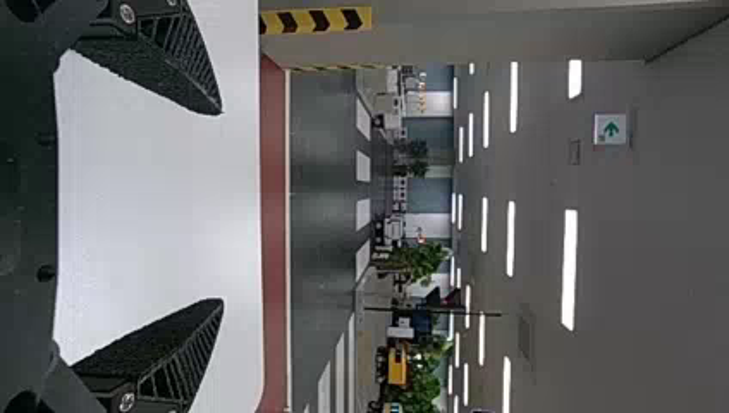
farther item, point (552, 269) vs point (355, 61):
point (552, 269)
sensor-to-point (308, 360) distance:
3.7 m
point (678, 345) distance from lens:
2.3 m
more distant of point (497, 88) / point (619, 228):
point (497, 88)
